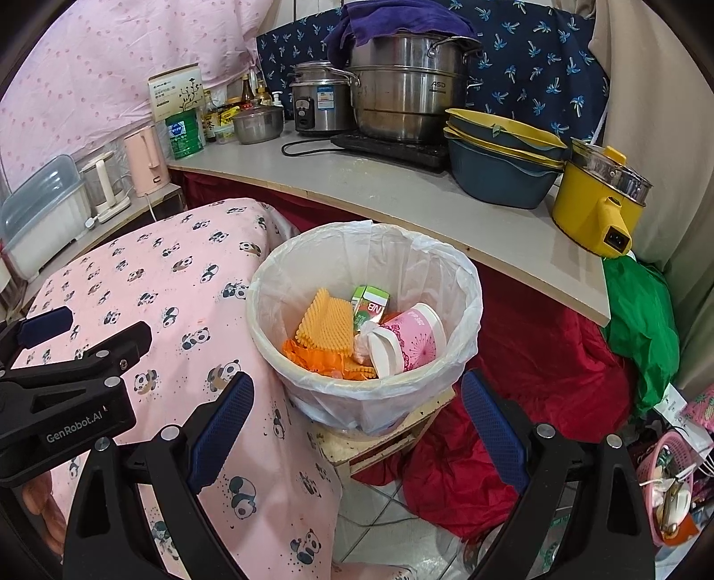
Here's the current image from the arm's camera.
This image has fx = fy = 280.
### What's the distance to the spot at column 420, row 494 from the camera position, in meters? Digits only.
0.647

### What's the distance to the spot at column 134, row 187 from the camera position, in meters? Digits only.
0.688

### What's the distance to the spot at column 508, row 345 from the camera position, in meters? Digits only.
0.488

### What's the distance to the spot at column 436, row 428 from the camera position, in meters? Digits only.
0.730

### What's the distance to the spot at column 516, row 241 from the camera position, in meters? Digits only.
0.337

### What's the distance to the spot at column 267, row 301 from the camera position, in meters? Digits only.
0.314

